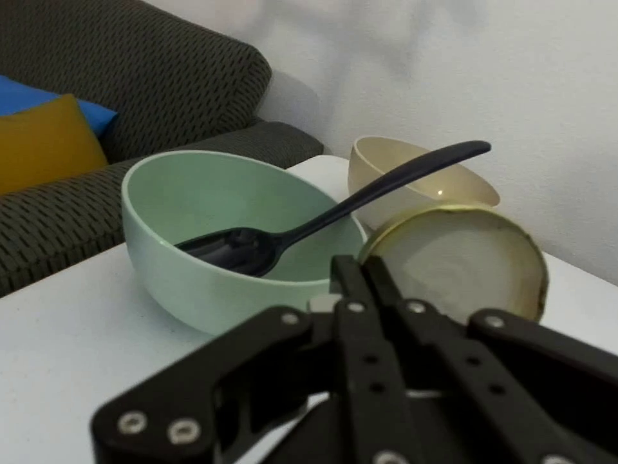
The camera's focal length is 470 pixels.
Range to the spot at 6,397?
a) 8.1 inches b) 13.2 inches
a
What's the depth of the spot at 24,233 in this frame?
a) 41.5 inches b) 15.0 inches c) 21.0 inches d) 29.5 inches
b
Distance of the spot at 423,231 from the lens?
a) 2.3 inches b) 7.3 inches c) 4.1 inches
b
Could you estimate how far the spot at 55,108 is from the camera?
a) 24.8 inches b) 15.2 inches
a
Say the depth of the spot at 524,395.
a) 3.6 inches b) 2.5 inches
a
